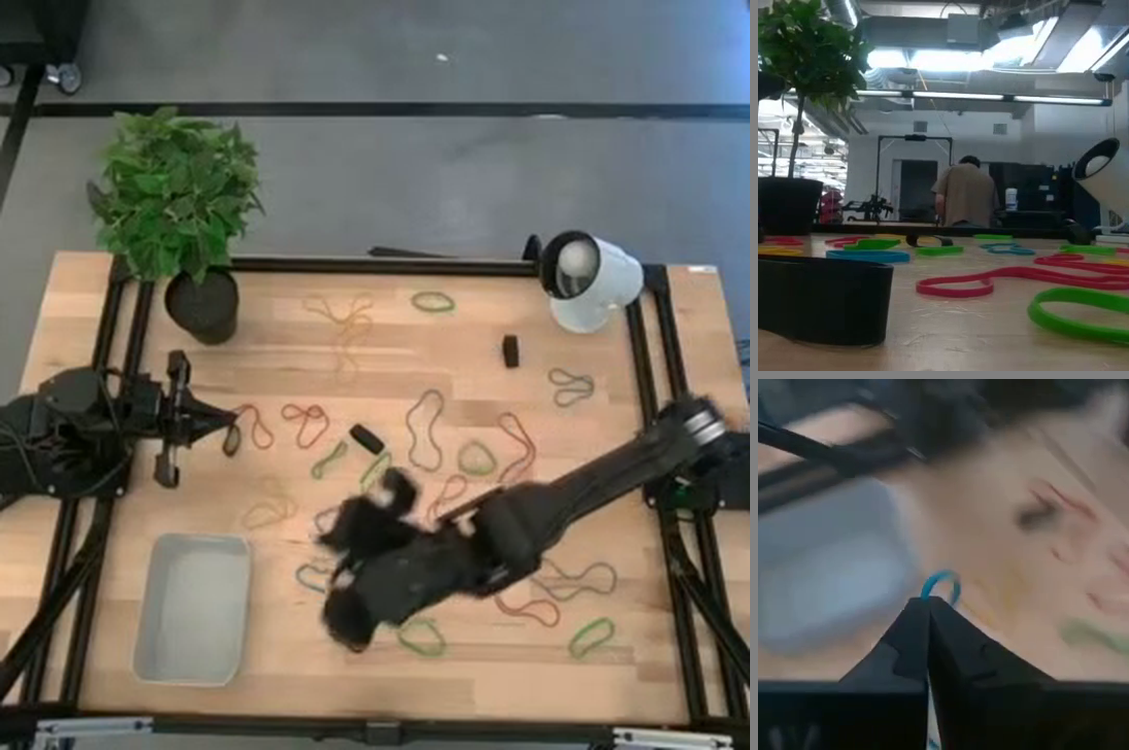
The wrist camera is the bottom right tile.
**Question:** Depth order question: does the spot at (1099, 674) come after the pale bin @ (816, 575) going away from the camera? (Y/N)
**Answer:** N.

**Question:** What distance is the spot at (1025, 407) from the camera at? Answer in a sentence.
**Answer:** In camera coordinates, the spot at (1025, 407) has a depth of 21.6 in.

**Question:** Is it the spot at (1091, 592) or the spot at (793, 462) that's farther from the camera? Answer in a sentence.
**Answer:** Of the pair the spot at (1091, 592) and the spot at (793, 462), the one farther out is the spot at (793, 462).

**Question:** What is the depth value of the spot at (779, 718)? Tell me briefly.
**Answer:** The camera depth at the spot at (779, 718) is 1.3 in.

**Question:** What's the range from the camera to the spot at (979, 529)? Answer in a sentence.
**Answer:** The spot at (979, 529) has a depth from the camera of 17.1 in.

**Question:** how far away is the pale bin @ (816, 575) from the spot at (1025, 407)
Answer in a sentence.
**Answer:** The spot at (1025, 407) and the pale bin @ (816, 575) are 16.2 in apart.

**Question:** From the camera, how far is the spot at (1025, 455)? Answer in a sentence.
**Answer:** Along the camera's viewing axis, the spot at (1025, 455) is 19.9 in out.

